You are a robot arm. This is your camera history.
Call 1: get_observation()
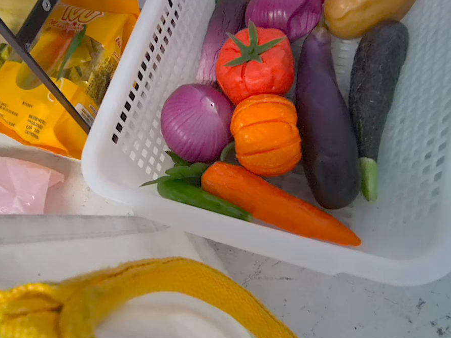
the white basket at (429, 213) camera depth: 0.234 meters
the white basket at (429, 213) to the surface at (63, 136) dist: 0.309 meters
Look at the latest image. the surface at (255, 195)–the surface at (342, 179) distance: 0.071 meters
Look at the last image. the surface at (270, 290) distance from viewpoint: 0.309 meters
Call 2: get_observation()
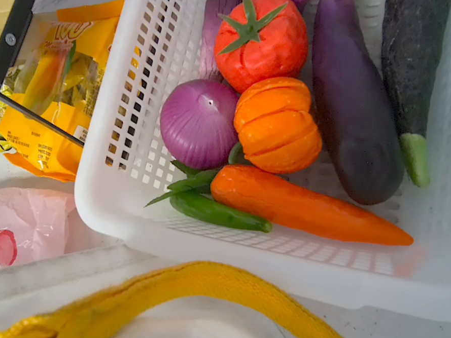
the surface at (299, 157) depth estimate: 0.257 meters
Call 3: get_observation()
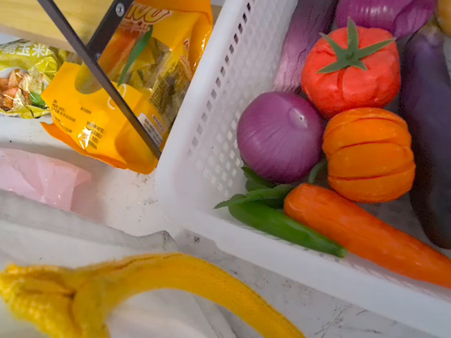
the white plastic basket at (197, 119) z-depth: 0.266 meters
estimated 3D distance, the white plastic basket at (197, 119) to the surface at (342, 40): 0.137 meters
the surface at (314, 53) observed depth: 0.311 meters
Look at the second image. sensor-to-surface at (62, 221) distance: 0.335 meters
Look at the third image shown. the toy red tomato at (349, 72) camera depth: 0.291 meters
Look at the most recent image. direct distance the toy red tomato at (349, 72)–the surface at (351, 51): 0.020 meters
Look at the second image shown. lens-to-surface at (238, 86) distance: 0.298 meters
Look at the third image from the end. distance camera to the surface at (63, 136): 0.327 meters
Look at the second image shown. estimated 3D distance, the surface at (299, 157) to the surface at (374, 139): 0.048 meters
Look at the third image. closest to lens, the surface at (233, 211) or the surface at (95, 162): The surface at (233, 211)
